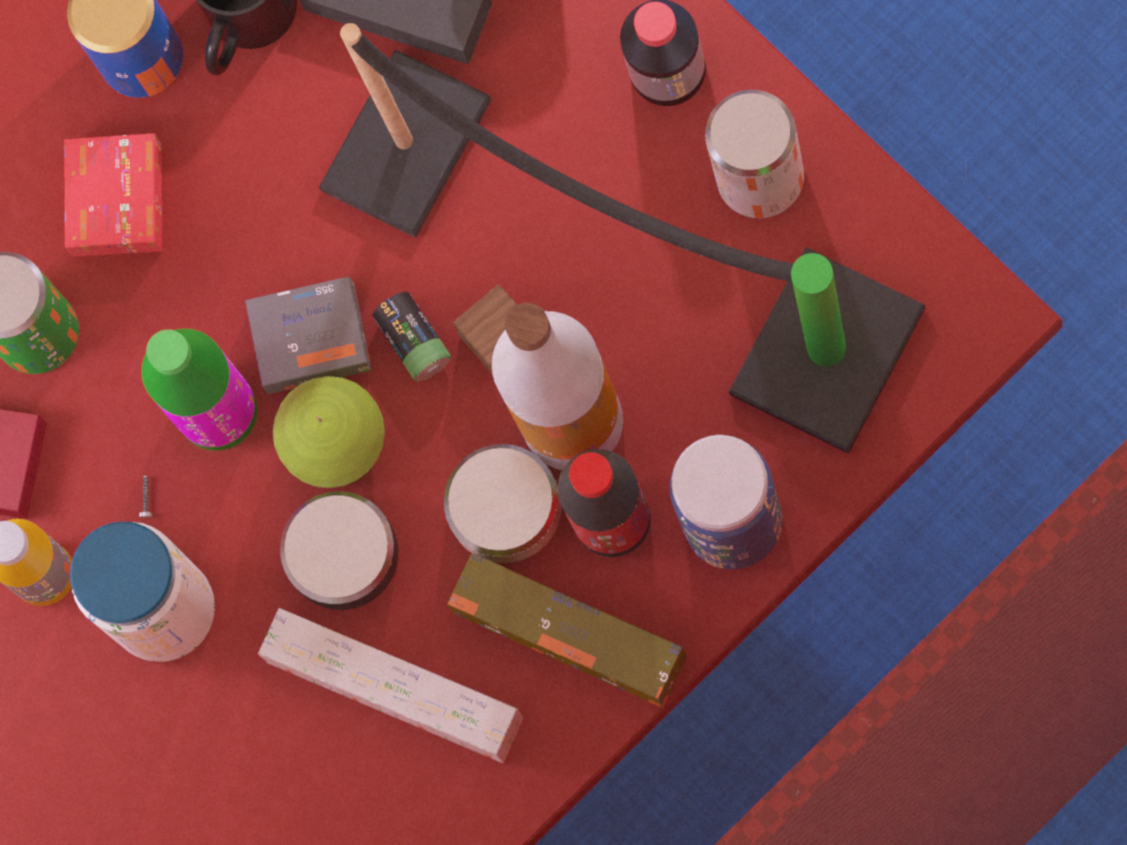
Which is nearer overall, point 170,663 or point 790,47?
point 170,663

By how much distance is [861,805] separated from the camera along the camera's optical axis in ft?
9.20

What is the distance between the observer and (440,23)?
10.666 ft

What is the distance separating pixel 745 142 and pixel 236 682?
0.55 meters

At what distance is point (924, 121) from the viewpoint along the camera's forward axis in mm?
3984

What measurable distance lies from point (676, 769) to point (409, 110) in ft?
2.81

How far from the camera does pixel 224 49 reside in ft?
10.75

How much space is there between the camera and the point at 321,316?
126.67 inches

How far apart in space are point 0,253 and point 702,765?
99.7cm

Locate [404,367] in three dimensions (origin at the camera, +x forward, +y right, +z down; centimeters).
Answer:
(322.9, -12.0, -4.2)

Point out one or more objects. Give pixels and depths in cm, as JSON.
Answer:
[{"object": "can", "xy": [755, 153], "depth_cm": 311.0}]

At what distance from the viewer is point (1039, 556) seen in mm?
2616

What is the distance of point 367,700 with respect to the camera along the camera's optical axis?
3136mm

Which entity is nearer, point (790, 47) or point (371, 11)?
point (371, 11)

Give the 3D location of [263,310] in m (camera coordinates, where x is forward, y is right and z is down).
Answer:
(3.223, -0.226, -0.085)

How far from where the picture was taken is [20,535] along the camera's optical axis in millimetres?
3101

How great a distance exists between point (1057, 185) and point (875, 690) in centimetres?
142.7
